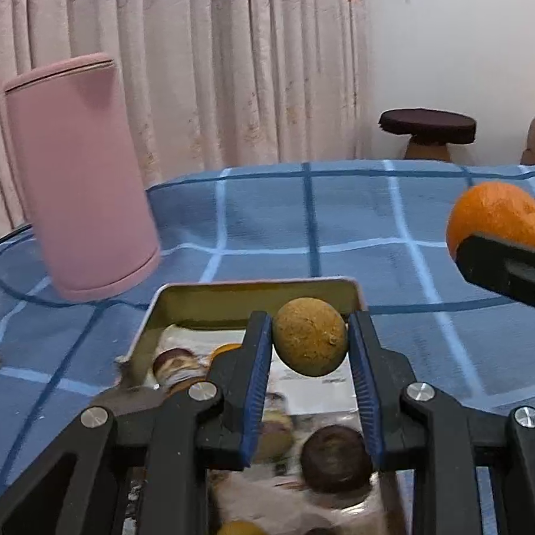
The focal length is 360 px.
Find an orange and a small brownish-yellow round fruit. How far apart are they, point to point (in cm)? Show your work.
Orange: pixel (501, 210), depth: about 11.8 cm
Small brownish-yellow round fruit: pixel (310, 337), depth: about 11.0 cm
Offset across the image: about 8.0 cm
Depth offset = 11.8 - 11.0 = 0.8 cm
Straight-line distance = sqrt(offset across the image^2 + depth offset^2) = sqrt(8.0^2 + 0.8^2) = 8.0 cm
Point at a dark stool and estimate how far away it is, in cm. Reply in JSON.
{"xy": [432, 130], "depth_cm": 194.5}
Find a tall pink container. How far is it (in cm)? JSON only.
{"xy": [68, 127], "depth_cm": 25.0}
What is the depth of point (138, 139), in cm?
102.5
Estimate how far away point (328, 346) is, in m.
0.11
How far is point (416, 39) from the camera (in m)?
2.24
